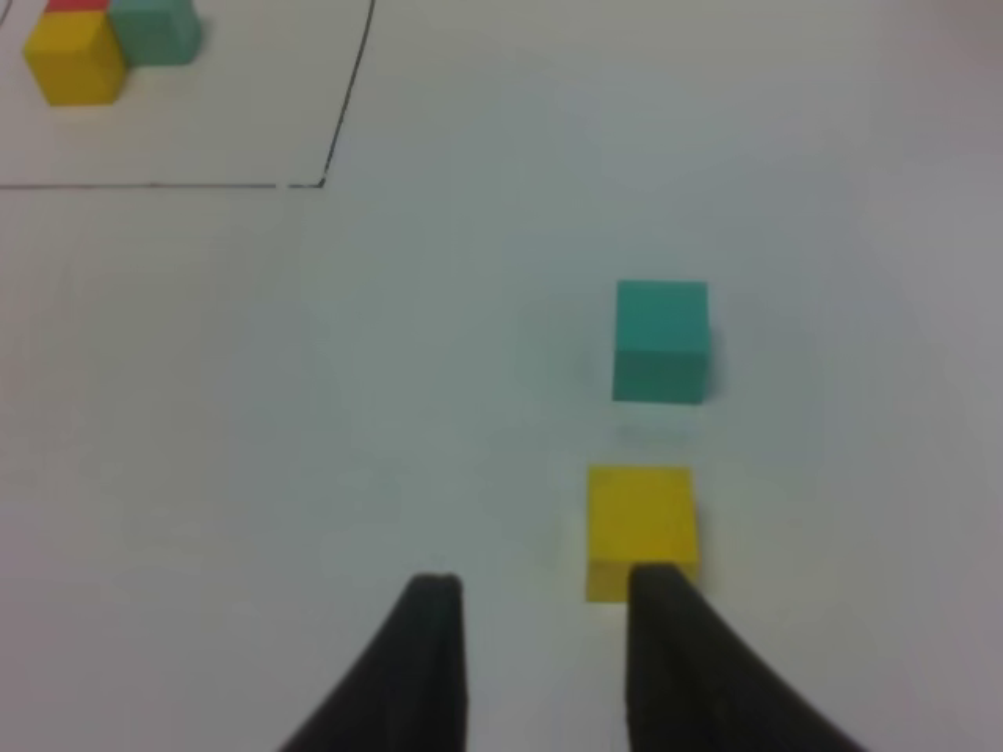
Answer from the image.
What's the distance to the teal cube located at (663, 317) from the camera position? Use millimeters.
415
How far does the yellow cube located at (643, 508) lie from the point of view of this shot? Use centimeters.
36.5
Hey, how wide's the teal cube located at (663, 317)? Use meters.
0.040
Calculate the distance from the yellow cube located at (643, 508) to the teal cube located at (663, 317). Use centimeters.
9.3
